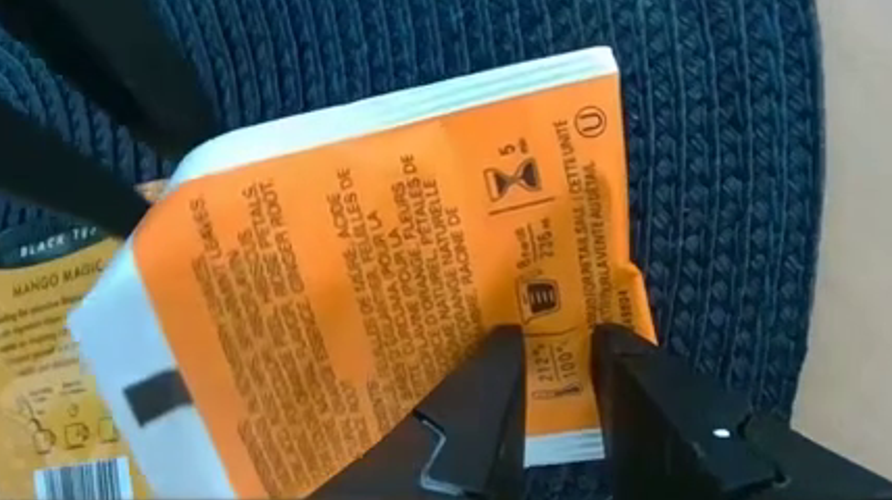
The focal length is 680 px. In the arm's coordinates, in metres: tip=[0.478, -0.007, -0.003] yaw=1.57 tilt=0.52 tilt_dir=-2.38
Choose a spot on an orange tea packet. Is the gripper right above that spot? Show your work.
Orange tea packet: pixel (409, 311)
Spot straight below the gripper: (574, 359)
Gap right in the picture ≈ -0.020 m
Gap up in the picture ≈ 0.008 m
Picture right, in the arm's axes = (cos(yaw), sin(yaw)) = (cos(1.57), sin(1.57)) = (0.001, 1.000)
Picture up, in the arm's axes = (-sin(yaw), cos(yaw)) = (-1.000, 0.001)
Move = gap right * picture right + gap up * picture up = -0.020 * (0.001, 1.000) + 0.008 * (-1.000, 0.001) = (-0.008, -0.020) m
New position = tip + move = (0.478, -0.007) + (-0.008, -0.020) = (0.470, -0.027) m
Distance to move = sqrt((-0.008)^2 + (-0.020)^2) = 0.022 m
Lined up (within 0.02 m)? 0.022 >= 0.02, so no
